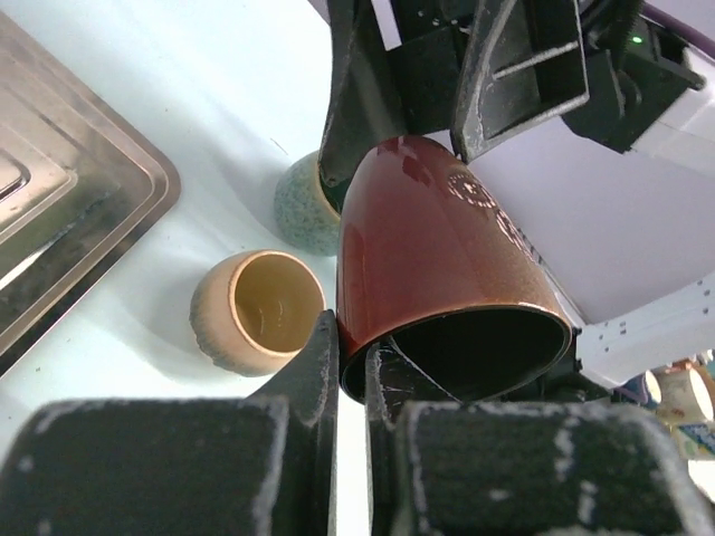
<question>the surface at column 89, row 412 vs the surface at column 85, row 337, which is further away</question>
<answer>the surface at column 85, row 337</answer>
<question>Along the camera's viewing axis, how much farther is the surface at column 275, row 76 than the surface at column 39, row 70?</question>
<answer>6.9 inches</answer>
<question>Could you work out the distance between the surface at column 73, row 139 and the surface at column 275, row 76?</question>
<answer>9.9 inches</answer>
